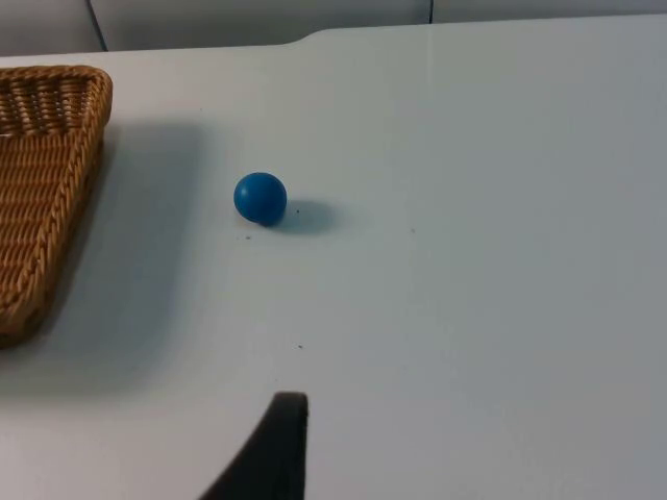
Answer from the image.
- Does point [175, 190] or point [587, 47] sit farther from the camera?
- Point [587, 47].
- Is point [530, 389] less than 70 centimeters from the camera? Answer yes or no.
- Yes.
- Estimate the distance that separates point [175, 190] and point [329, 273]. Answer in centimetres.
- 17.4 centimeters.
- what's the real distance point [85, 288] to point [587, 47]
Answer in centimetres.
- 56.7 centimeters.
- how far away is point [322, 132] from the camera in this shot
Answer in centimetres.
- 61.4 centimeters.
- Determine whether point [329, 273] is located at a distance greater than 100 centimeters from the camera. Answer yes or no.
- No.
